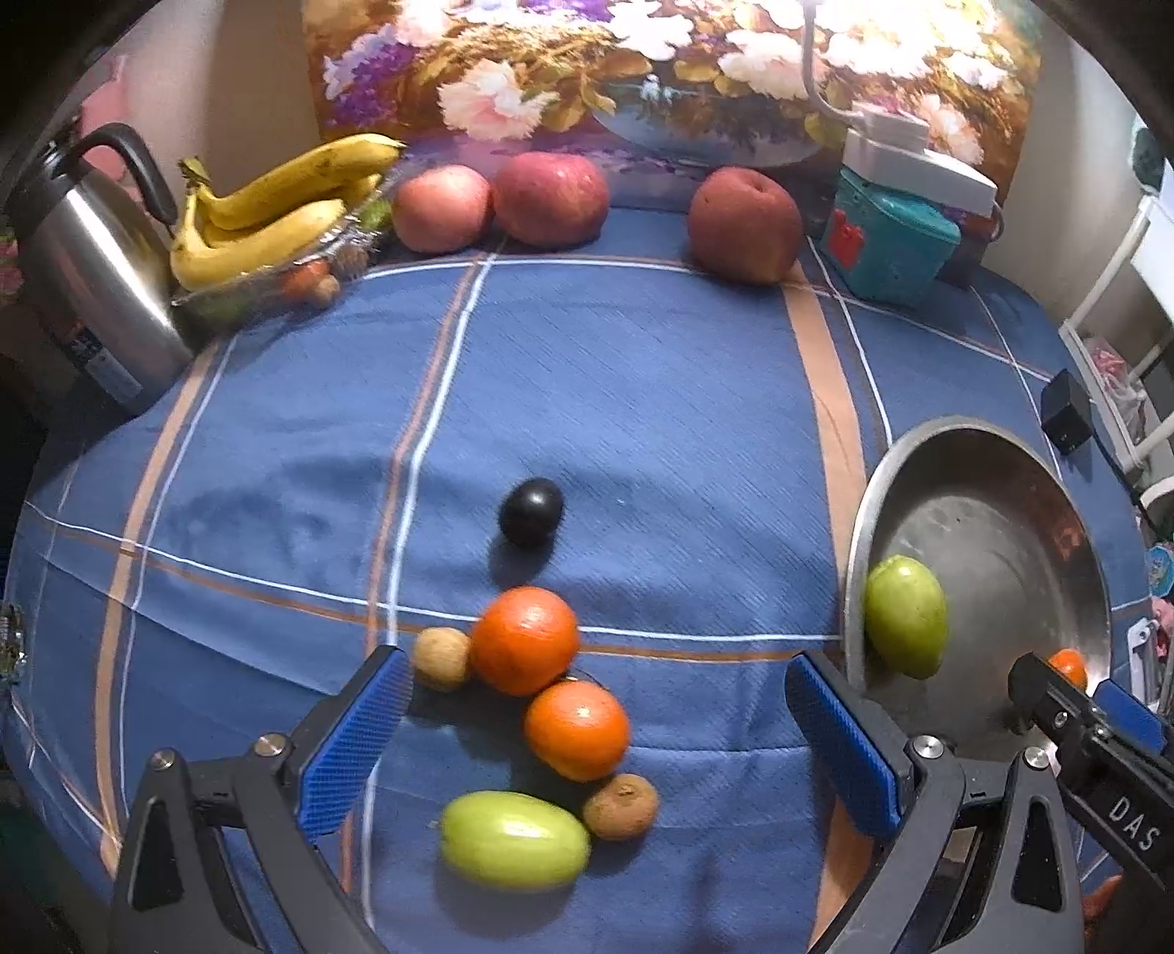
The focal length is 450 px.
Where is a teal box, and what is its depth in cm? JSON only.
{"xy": [886, 240], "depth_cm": 20.2}
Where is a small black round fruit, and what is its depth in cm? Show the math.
Location: (527, 518)
Opposite edges: (515, 545), (548, 479)
Size in the image = √((548 − 515)² + (545 − 479)²) = 74 px
True size ≈ 2.8 cm
Distance from the camera = focal length × true size / size in the image = 450 × 2.8 / 74 = 17.0 cm
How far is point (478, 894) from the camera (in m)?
0.124
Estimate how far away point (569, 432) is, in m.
0.199
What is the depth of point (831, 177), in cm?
23.3
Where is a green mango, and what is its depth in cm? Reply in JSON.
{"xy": [503, 839], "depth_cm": 11.0}
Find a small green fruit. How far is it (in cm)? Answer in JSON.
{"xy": [907, 624], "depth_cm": 13.5}
